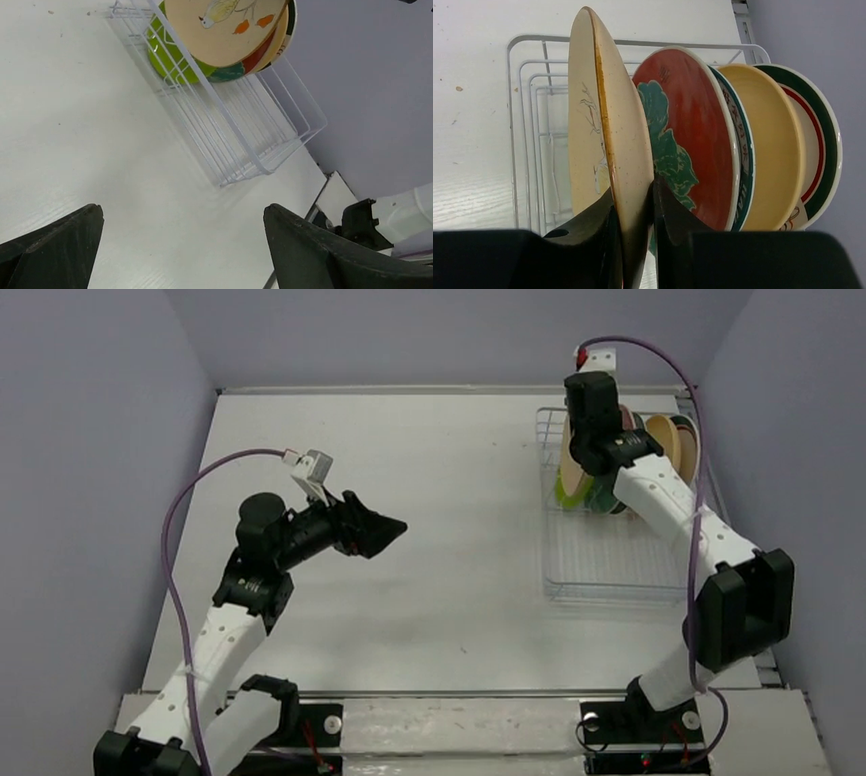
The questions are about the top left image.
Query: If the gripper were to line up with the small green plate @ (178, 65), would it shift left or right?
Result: left
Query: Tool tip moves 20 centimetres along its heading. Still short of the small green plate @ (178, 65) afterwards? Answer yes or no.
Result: yes
